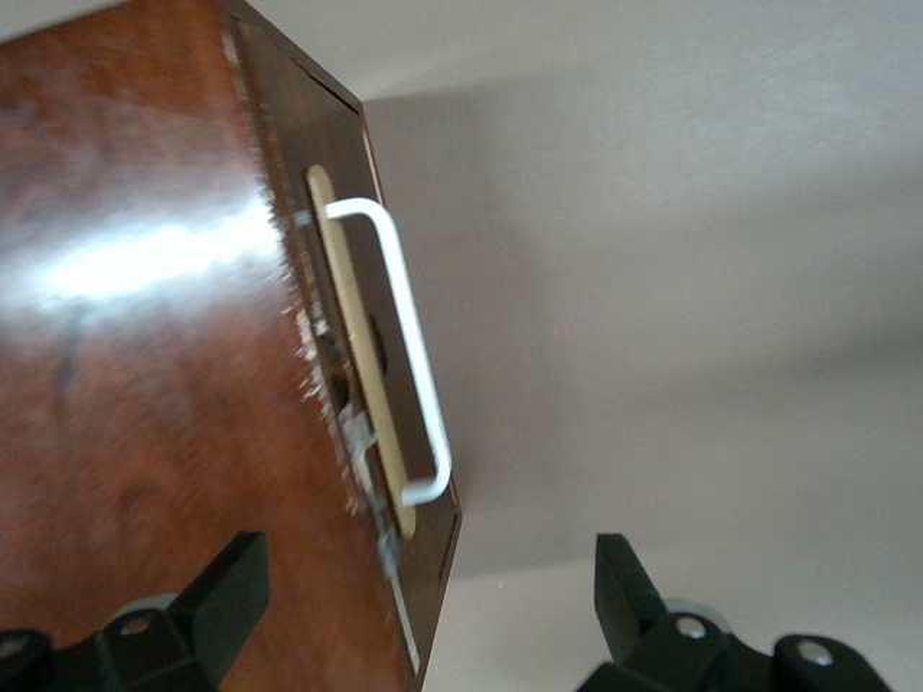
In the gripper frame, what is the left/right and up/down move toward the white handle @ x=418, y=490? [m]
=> left 0.016 and down 0.027
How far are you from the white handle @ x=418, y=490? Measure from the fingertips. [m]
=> 0.145
